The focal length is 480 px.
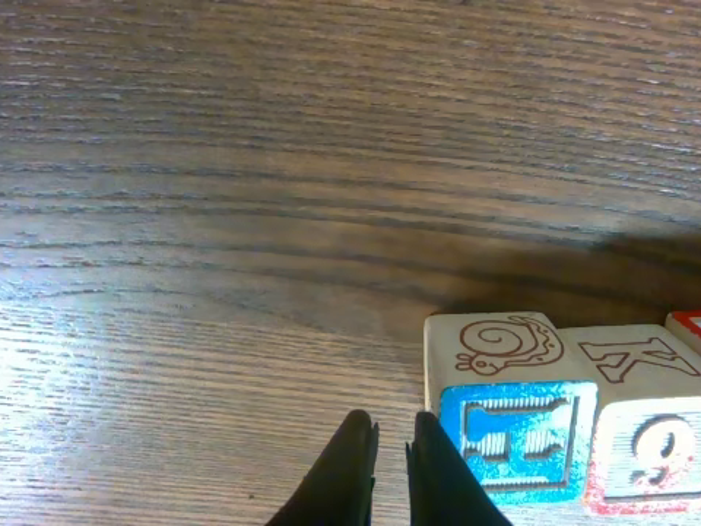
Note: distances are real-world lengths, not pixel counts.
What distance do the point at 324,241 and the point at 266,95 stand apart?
0.033 metres

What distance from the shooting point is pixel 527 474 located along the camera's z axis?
8.9 cm

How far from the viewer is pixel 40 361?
12.4 centimetres

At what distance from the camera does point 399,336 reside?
0.117m

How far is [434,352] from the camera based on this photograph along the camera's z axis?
99mm

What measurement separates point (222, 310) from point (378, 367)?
0.041 metres

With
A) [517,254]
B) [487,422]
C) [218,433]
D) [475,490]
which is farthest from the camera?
[218,433]

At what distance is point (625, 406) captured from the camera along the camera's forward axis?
0.084m

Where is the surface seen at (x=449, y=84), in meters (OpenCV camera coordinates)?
(0.021, -0.037, 0.097)

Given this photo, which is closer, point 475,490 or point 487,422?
point 475,490

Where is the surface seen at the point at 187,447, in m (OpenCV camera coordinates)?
(-0.043, 0.050, 0.131)

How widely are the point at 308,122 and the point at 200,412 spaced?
79 mm

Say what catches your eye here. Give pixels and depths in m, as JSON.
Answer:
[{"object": "pale blue-faced block", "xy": [517, 437], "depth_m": 0.087}]

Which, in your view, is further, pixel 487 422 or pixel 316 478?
pixel 487 422

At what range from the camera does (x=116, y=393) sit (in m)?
0.126

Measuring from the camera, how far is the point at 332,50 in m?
0.096

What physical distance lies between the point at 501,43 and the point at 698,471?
95 millimetres

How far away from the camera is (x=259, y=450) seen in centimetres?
13.0
